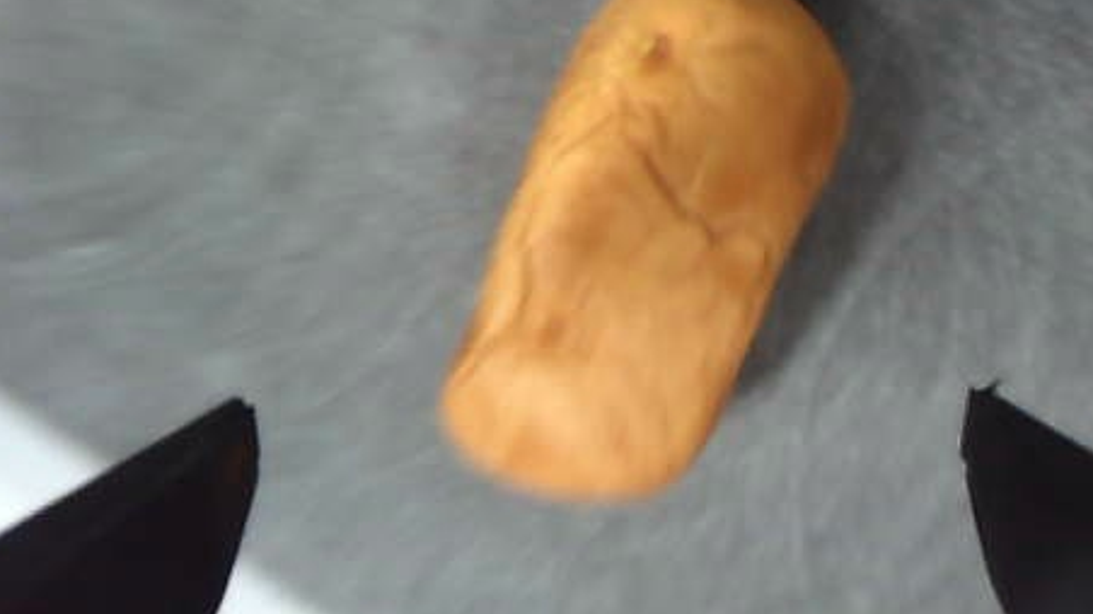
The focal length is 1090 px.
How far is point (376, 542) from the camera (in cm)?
23.2
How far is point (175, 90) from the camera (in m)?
0.236
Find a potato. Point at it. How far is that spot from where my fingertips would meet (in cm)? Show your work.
Where the fingertips would meet: pixel (618, 432), depth ≈ 12.3 cm
Potato: pixel (695, 124), depth ≈ 16.5 cm
Ahead = object depth − fingertip depth = 16.5 − 12.3 = 4.2 cm
Right of the fingertips ≈ 1.2 cm
Down from the fingertips ≈ -3.7 cm
Straight-line distance = √(ahead² + right² + down²) = √(4.2² + 1.2² + (-3.7)²) = 5.7 cm
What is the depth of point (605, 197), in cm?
16.5
